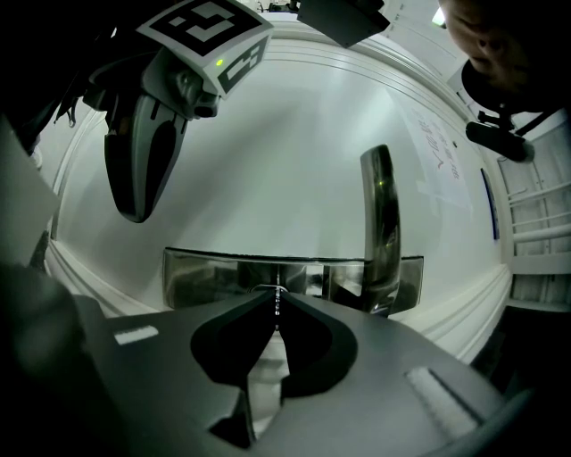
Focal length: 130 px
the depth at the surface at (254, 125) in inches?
6.2 inches
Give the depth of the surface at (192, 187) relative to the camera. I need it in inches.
5.7 inches
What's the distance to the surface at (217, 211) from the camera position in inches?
5.6 inches
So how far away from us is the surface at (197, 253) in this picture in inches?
5.5 inches
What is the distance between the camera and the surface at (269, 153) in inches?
5.9 inches
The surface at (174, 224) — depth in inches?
5.5 inches
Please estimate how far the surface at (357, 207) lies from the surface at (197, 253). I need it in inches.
7.6 inches
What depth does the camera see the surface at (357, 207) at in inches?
5.7 inches
